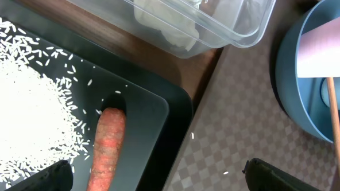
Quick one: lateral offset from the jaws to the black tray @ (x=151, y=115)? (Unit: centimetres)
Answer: left 0.7
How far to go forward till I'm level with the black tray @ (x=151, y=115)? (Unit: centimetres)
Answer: 11.3
